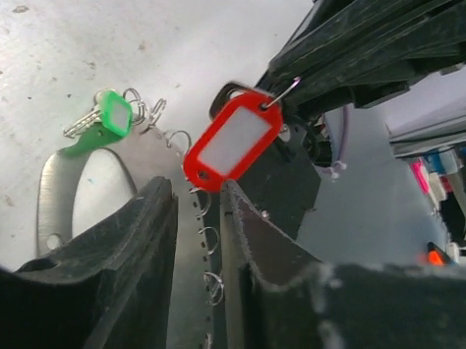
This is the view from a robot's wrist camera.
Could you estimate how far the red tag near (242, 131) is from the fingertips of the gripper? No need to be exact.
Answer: 3 cm
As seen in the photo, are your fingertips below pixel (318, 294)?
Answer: no
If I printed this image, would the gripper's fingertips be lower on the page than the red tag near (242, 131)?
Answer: yes
